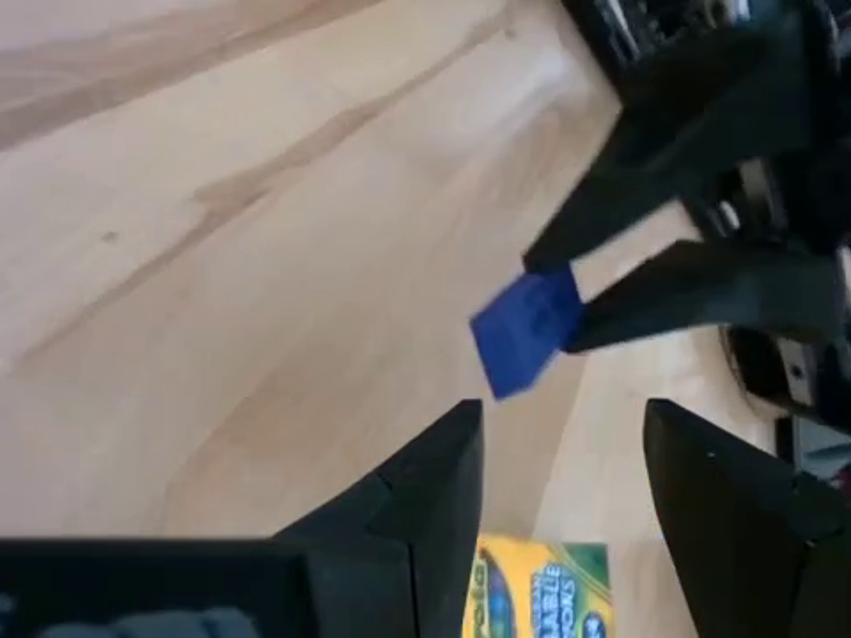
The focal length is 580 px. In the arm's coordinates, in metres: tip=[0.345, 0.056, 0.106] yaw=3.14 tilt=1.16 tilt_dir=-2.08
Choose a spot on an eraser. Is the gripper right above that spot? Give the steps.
Eraser: pixel (527, 332)
Where the gripper would land: (257, 519)
Offset right in the image ≈ 0.005 m
Offset up in the image ≈ 0.026 m
Image right, in the arm's axes = (cos(yaw), sin(yaw)) = (cos(3.14), sin(3.14)) = (-1.000, 0.002)
Image up, in the arm's axes = (-sin(yaw), cos(yaw)) = (-0.002, -1.000)
Move = offset right * image right + offset up * image up = 0.005 * (-1.000, 0.002) + 0.026 * (-0.002, -1.000) = (-0.005, -0.026) m
New position = tip + move = (0.345, 0.056) + (-0.005, -0.026) = (0.340, 0.030) m
Distance to move = sqrt((-0.005)^2 + (-0.026)^2) = 0.026 m
Lined up (within 0.02 m)? 0.026 >= 0.02, so no
